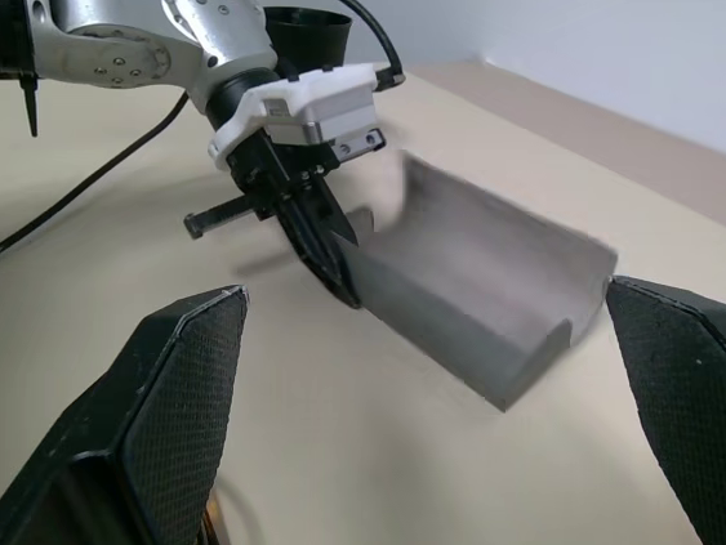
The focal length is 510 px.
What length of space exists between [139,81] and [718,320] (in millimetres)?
282

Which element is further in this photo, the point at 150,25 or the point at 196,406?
the point at 150,25

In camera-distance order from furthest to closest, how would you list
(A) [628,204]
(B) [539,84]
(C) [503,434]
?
(B) [539,84] > (A) [628,204] > (C) [503,434]

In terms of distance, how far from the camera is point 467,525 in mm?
194

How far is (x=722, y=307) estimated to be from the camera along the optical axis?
2.90 inches

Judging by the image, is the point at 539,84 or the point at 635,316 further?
the point at 539,84

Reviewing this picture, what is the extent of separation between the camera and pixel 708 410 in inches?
2.71

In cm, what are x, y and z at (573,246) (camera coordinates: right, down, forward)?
(11.4, -1.4, 27.4)

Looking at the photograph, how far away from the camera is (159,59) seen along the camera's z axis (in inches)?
10.25

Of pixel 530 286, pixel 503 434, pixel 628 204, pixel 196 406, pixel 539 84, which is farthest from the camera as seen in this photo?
pixel 539 84

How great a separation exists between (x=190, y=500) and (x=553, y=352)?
0.23m

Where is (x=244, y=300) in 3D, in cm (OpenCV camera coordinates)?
(-2.4, 0.6, 10.4)

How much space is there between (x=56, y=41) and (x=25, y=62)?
0.060 ft

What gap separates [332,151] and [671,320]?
20.9 cm

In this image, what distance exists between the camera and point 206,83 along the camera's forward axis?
0.27 meters

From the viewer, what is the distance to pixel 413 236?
34.7 centimetres

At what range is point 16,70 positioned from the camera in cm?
24.0

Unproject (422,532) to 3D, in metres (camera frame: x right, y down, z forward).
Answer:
(0.022, 0.098, 0.190)

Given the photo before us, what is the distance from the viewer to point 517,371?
0.726 ft

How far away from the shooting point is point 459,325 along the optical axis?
0.786 feet

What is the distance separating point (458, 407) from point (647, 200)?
333 millimetres

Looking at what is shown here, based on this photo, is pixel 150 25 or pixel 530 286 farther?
pixel 530 286

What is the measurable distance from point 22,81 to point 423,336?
0.24m
